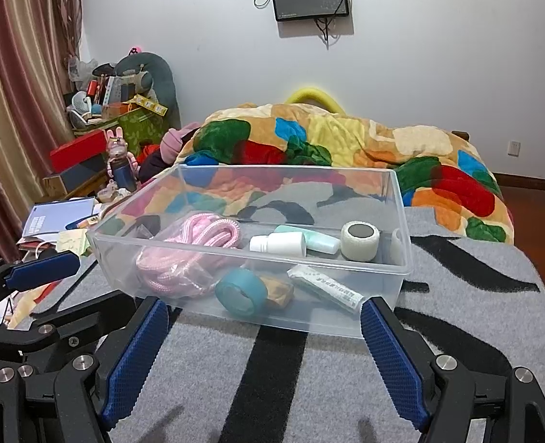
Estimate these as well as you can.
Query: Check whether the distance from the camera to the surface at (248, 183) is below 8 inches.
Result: No.
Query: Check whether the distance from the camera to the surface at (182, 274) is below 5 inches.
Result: No.
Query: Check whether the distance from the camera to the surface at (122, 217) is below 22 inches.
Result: Yes.
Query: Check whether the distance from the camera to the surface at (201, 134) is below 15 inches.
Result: No.
